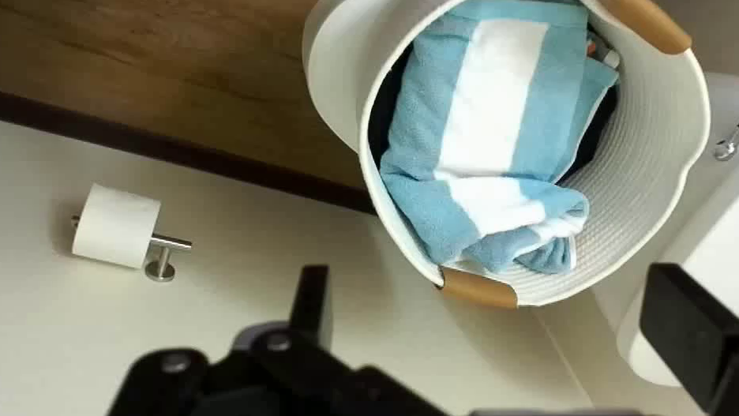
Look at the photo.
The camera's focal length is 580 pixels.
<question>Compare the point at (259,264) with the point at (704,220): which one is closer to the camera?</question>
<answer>the point at (704,220)</answer>
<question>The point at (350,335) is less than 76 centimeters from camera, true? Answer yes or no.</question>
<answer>no</answer>
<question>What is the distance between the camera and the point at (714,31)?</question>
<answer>115.2 centimeters</answer>
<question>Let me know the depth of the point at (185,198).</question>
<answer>128.4 centimeters</answer>
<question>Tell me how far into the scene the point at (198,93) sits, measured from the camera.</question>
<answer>139.8 centimeters</answer>
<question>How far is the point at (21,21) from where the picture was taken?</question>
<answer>125.0 centimeters</answer>
